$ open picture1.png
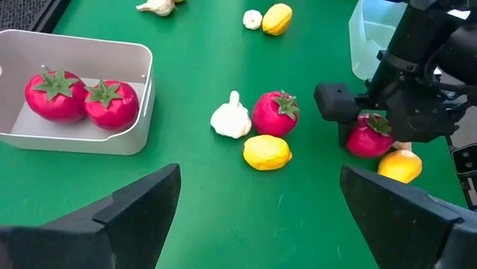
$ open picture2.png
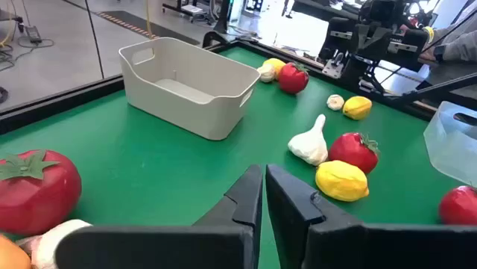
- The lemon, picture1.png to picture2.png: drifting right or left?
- Right
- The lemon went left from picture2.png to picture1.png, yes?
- Yes
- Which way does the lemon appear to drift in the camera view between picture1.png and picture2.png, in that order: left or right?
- Right
